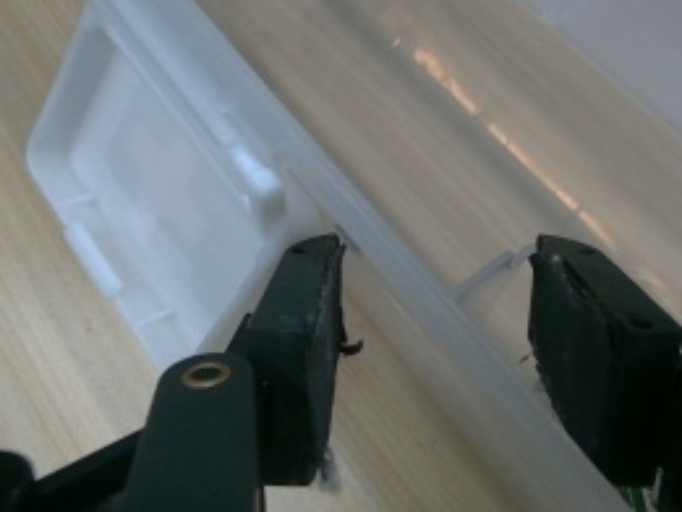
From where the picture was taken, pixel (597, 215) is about 18.2 cm away.
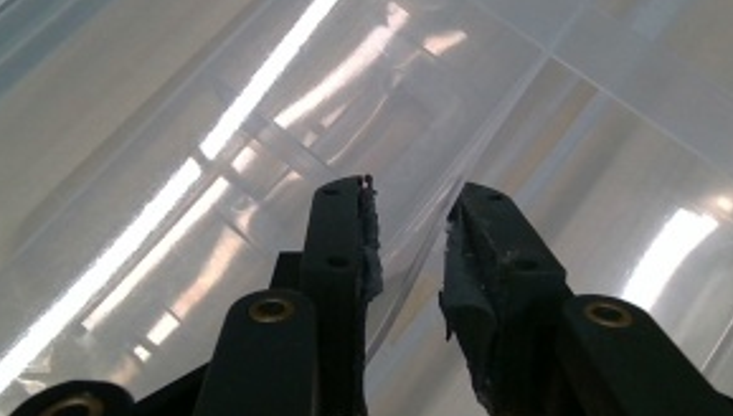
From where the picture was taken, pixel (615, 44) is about 30.6 cm away.
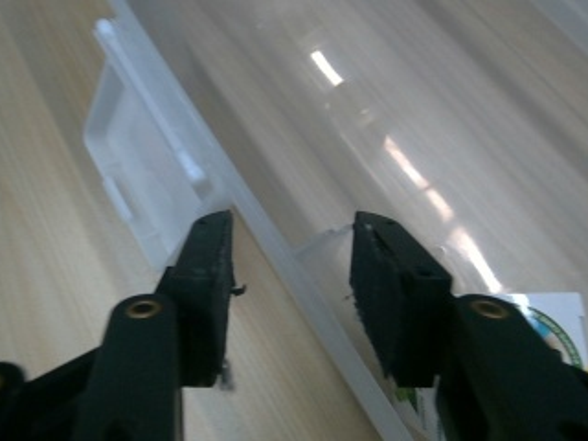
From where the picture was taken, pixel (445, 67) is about 22.9 cm away.
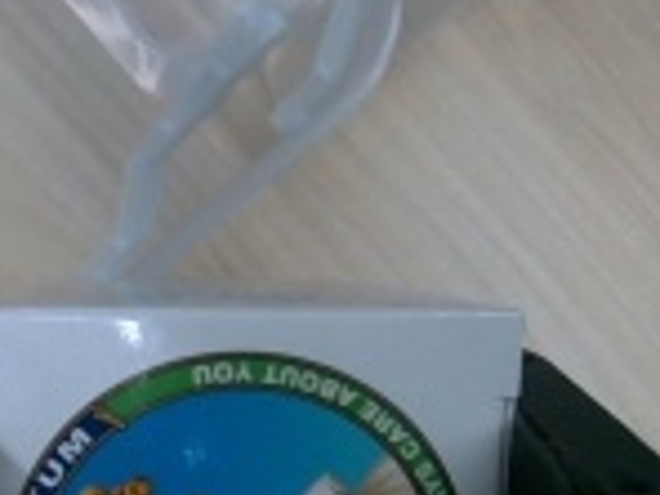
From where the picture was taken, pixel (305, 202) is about 31.5 cm away.
